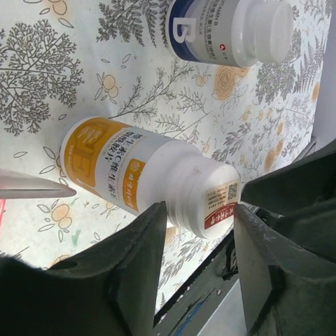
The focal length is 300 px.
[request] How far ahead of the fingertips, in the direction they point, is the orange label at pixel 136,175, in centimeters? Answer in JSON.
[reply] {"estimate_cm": 1.8}
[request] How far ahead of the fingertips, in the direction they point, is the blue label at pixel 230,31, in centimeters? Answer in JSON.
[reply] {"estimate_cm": 11.9}
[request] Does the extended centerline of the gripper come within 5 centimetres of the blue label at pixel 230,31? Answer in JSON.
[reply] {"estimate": true}
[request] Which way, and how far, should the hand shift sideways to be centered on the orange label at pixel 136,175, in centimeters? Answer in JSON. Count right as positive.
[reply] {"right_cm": -3.3}
